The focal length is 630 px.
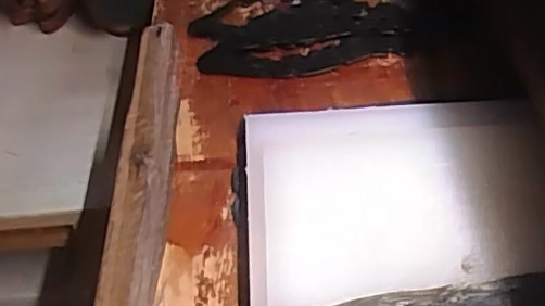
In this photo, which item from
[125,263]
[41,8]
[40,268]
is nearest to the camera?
[125,263]

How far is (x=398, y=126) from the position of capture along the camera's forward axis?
52.9 centimetres

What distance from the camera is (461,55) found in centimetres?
65.4

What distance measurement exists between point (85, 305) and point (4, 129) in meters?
0.407

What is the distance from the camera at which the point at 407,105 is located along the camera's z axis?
57.2 centimetres

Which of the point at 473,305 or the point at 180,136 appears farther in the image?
the point at 180,136

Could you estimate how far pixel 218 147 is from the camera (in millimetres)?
584

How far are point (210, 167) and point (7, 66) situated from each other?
2.008 feet

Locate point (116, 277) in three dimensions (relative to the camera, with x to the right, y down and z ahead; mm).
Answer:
(-114, 91, 475)

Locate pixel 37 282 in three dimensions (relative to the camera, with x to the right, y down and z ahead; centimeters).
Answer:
(-43.9, 24.2, 121.8)

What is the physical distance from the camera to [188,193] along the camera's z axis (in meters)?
0.557

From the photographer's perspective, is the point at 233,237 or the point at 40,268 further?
the point at 40,268

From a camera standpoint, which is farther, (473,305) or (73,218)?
(73,218)

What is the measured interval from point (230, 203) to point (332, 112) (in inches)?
4.99

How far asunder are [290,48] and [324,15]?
0.058 m

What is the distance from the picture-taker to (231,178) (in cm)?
55.9

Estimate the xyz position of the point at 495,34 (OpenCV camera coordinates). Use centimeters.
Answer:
(22.5, -12.0, 62.2)

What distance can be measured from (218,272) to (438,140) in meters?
0.209

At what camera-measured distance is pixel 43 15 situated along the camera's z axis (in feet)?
3.432

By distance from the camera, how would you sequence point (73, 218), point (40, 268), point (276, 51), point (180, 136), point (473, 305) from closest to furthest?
point (473, 305), point (180, 136), point (276, 51), point (73, 218), point (40, 268)

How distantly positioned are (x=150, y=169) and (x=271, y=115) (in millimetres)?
118

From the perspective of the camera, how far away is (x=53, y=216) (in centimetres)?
79.5

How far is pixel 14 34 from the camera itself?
42.91 inches
